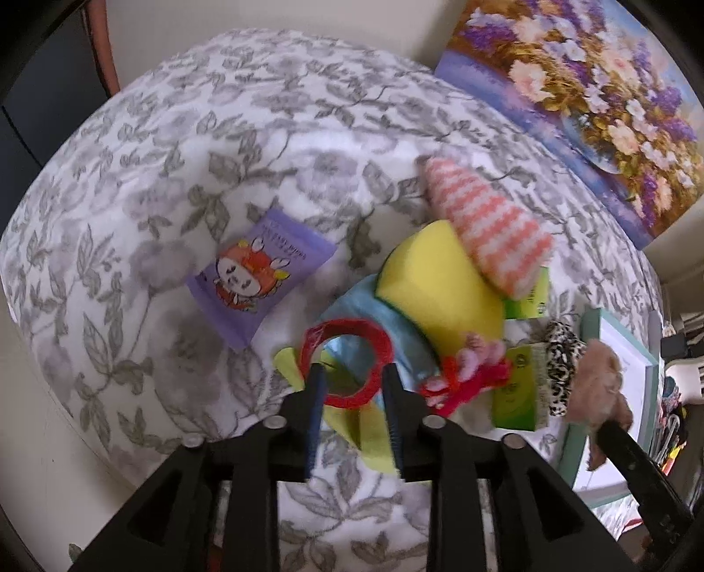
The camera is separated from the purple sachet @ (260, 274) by 16.0 cm.
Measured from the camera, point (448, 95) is 31.4 cm away.
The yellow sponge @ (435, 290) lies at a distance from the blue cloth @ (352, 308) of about 5.1 cm.
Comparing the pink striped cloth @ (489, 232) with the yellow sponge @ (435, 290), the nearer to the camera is the yellow sponge.
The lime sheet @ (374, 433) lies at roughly 14.2 cm from the camera.
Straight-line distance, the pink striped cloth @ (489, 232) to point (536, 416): 13.8 cm.
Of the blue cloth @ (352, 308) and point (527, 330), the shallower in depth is the blue cloth @ (352, 308).
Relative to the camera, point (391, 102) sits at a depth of 27.8 cm.
